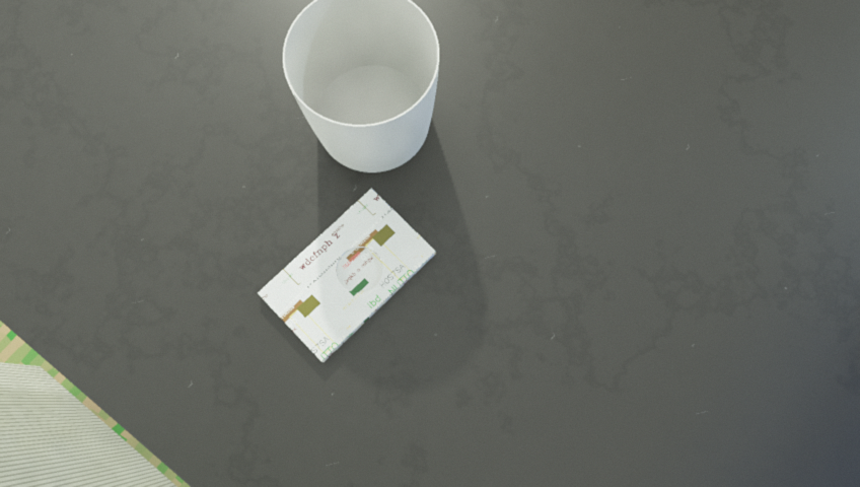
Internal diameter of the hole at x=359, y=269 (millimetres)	38 mm
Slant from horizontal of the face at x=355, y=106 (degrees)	0°
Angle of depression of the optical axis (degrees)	76°
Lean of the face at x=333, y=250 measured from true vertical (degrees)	90°
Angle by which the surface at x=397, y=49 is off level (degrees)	86°
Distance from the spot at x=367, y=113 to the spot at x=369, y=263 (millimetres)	134 mm
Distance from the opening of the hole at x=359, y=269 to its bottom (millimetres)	3 mm
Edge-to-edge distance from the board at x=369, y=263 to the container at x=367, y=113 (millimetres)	17 mm
